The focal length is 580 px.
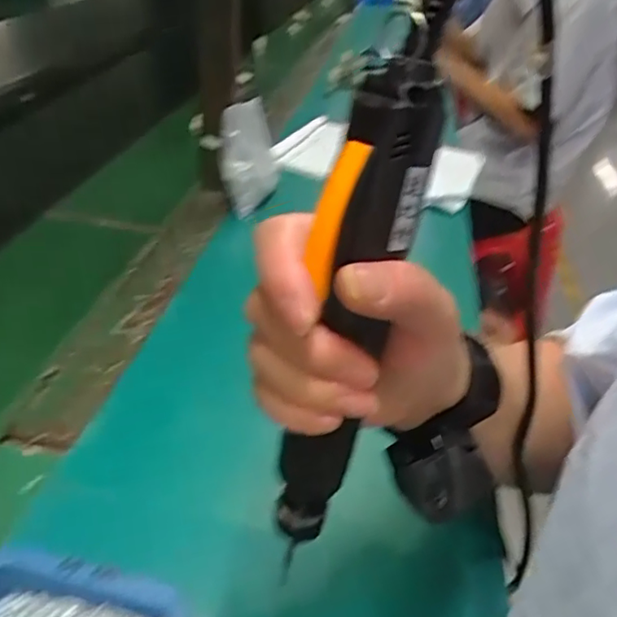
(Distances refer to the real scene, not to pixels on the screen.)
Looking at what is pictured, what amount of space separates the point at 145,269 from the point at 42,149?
685mm

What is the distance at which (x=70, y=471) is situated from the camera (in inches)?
15.74

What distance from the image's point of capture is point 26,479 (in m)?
0.388

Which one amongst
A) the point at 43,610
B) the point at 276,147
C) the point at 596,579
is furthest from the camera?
the point at 276,147

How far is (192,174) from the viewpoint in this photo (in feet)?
3.339

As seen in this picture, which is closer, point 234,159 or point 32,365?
point 32,365

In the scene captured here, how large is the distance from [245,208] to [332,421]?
1.726 ft

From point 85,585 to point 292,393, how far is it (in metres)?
0.188

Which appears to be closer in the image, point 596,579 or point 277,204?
point 596,579

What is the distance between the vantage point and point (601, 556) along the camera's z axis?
0.223 m

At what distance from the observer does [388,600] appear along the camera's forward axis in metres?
0.365

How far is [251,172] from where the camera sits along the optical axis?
73.2 centimetres

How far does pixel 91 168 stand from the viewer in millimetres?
1309

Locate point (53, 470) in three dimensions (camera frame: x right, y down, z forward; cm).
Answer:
(-17.3, 11.0, 39.6)

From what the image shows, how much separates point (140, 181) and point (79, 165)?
0.375m

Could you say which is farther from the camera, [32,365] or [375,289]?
[32,365]

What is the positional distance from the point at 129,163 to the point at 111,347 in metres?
0.507

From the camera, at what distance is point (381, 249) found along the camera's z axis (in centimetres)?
20.5

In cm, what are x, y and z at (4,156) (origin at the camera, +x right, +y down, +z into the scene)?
(-56.0, -28.0, 107.5)

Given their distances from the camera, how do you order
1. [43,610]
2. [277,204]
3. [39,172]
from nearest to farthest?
[43,610], [277,204], [39,172]

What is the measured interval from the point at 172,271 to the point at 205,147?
7.09 inches

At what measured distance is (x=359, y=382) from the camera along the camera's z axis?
21.8 cm

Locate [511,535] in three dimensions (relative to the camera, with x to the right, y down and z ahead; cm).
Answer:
(13.3, 14.9, 38.3)
